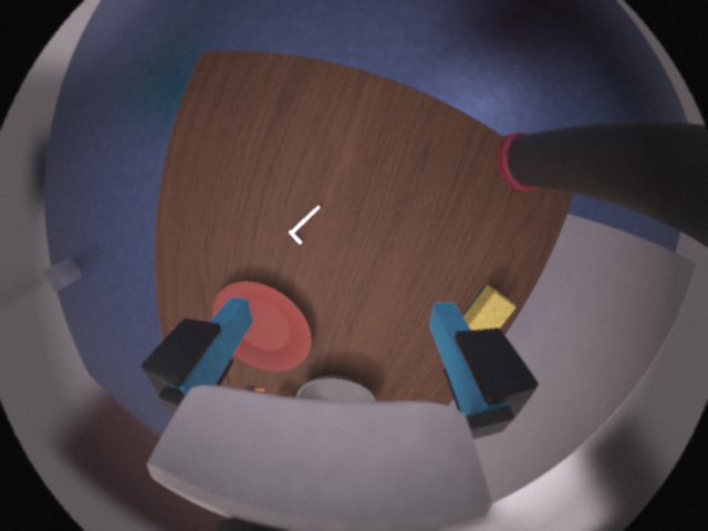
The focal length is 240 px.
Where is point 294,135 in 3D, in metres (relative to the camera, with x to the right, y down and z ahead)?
(-0.081, -0.177, 0.281)

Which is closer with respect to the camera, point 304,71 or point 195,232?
point 304,71

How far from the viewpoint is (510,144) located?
0.819 ft

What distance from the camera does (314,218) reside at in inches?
12.60

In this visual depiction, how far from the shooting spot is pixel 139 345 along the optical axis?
163.2 cm

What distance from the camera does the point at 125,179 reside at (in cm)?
107.7

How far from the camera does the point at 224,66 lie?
0.236 metres

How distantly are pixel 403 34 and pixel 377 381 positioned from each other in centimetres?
150.4

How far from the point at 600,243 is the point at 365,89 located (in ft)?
1.812

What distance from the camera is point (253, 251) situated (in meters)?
0.340

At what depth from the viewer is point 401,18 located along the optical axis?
748 millimetres

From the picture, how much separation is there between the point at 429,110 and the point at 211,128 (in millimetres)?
323

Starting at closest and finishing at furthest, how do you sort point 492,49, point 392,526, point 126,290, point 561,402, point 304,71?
point 392,526
point 304,71
point 561,402
point 492,49
point 126,290

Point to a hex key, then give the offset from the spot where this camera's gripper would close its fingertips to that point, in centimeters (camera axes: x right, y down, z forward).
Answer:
(302, 222), offset (-6.3, -8.6, 19.1)

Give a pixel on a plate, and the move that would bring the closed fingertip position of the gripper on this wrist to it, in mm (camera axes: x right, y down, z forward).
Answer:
[270, 329], offset (-138, 84, 257)

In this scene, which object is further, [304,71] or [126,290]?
[126,290]

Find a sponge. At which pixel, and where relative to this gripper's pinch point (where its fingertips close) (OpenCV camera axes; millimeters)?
(488,309), offset (217, 41, 194)

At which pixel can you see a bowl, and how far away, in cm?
(335, 389), 43.0 cm

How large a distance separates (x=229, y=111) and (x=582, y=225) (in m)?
0.750

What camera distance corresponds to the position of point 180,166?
0.962 ft

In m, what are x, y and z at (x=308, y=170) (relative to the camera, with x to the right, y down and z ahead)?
(-0.062, -0.128, 0.298)
